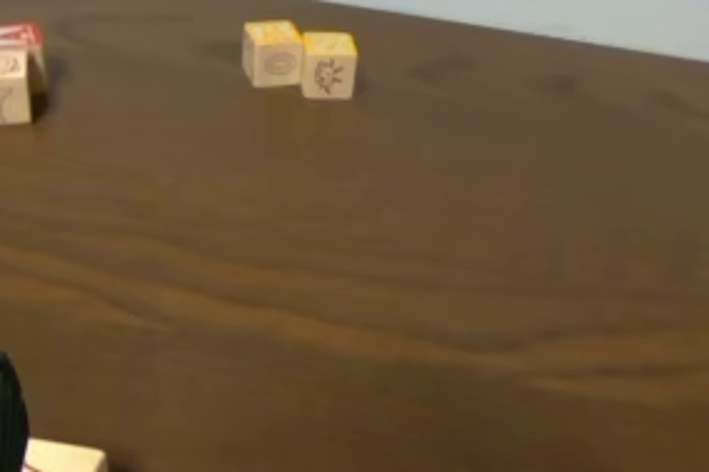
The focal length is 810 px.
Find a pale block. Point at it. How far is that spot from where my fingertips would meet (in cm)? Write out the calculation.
Where the fingertips would meet: at (405, 419), depth ≈ 9.5 cm
Pale block: at (273, 46), depth ≈ 47.2 cm
Forward = object depth − fingertip depth = 47.2 − 9.5 = 37.7 cm
Right of the fingertips ≈ -7.8 cm
Down from the fingertips ≈ -7.9 cm
Total distance = √(forward² + right² + down²) = √(37.7² + (-7.8)² + (-7.9)²) = 39.3 cm
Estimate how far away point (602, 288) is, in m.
0.38
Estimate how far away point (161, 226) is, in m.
0.37
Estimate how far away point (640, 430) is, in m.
0.31
